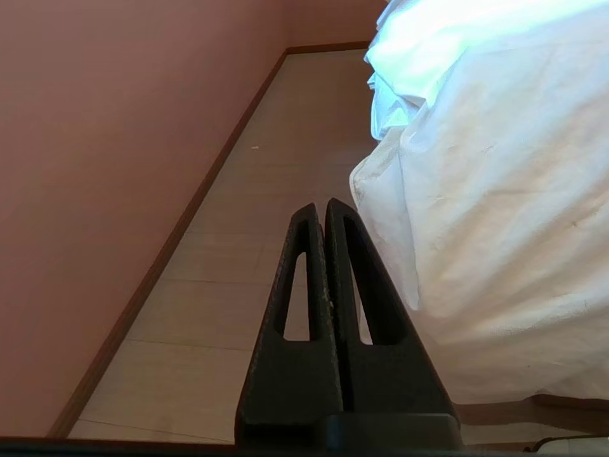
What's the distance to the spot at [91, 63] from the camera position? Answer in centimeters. 89.3 cm.
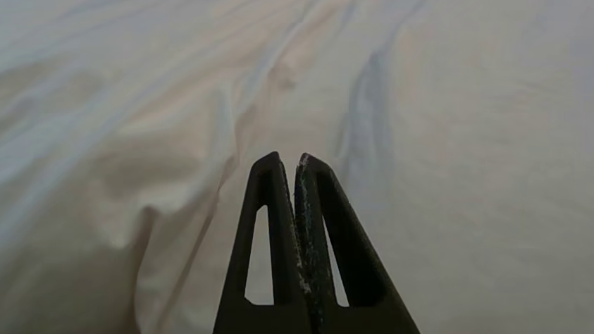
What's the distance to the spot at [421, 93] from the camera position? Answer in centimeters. 33.9 cm.
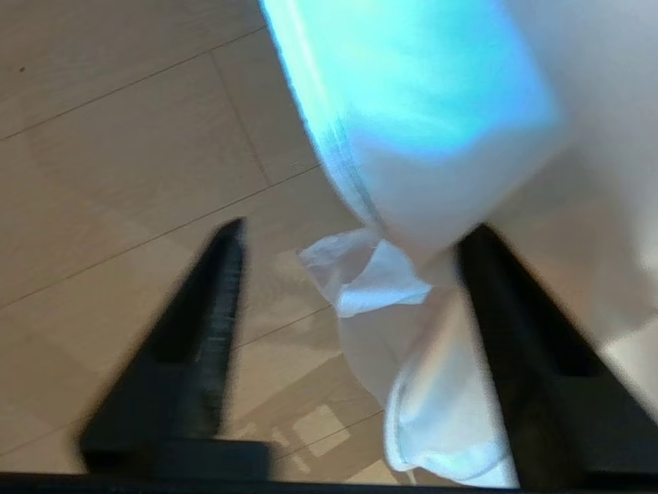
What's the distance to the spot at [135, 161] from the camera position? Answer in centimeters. 63.0 cm.
